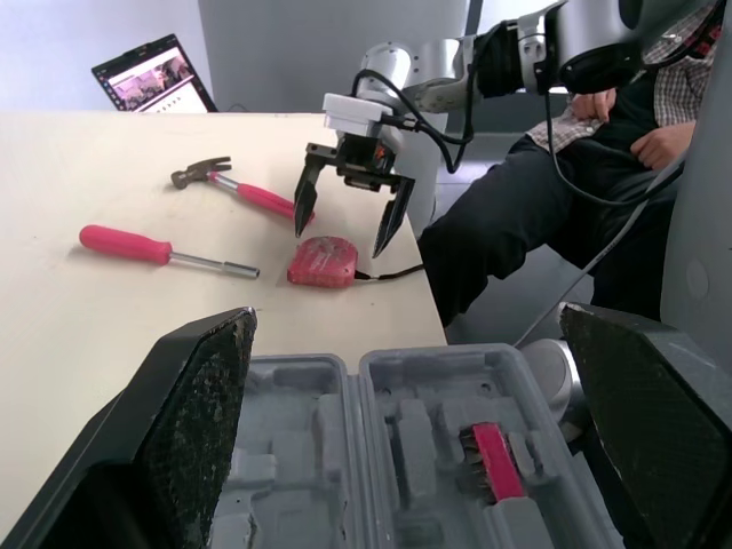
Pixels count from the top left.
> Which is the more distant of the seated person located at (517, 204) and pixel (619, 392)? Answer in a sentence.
Measured from the camera, the farther of the seated person located at (517, 204) and pixel (619, 392) is the seated person located at (517, 204).
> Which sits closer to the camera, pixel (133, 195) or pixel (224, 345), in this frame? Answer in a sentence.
Of pixel (133, 195) and pixel (224, 345), nearest the camera position is pixel (224, 345).
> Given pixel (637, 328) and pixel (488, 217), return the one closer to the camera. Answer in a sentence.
Of pixel (637, 328) and pixel (488, 217), the shallower in depth is pixel (637, 328).
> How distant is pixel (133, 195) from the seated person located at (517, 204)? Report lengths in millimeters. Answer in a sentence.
The distance of the seated person located at (517, 204) from pixel (133, 195) is about 665 millimetres.
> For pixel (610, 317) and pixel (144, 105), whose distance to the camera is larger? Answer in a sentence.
Between pixel (610, 317) and pixel (144, 105), the more distant from the lens is pixel (144, 105).
